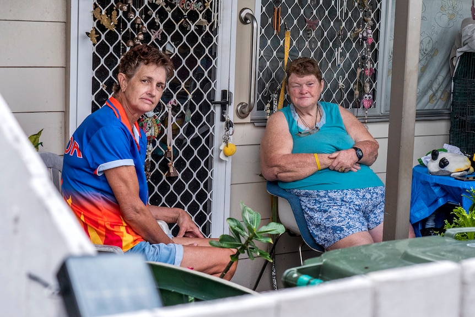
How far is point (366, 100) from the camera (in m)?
3.56
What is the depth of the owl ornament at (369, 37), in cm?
350.2
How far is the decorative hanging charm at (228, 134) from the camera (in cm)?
318.6
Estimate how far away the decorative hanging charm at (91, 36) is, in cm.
272.3
